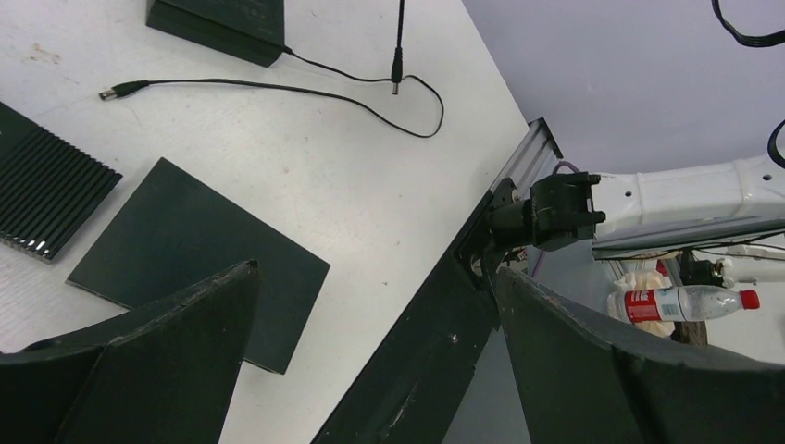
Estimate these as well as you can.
The separation between the fingertips and the black box at (235, 27) measures 284 millimetres.
